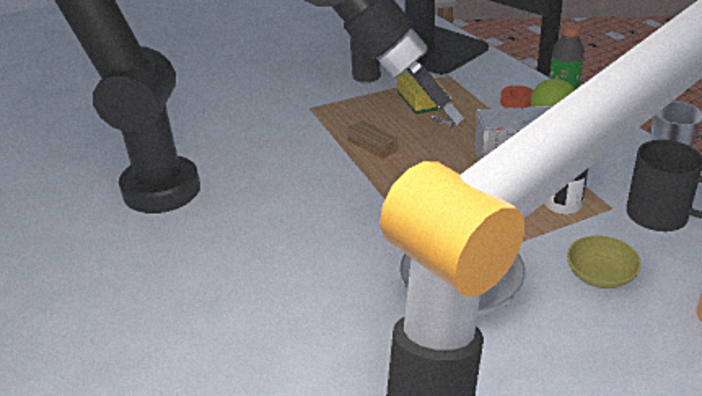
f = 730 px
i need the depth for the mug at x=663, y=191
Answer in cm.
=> 92.8 cm
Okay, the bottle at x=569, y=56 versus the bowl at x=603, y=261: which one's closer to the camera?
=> The bowl
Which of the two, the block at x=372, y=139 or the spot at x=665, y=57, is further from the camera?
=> The block at x=372, y=139
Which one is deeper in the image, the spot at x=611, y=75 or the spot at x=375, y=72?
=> The spot at x=375, y=72
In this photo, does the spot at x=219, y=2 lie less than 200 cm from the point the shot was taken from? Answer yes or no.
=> Yes
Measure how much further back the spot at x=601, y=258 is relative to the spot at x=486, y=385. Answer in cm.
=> 14.5 cm
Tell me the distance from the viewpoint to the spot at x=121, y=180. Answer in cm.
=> 107.8 cm
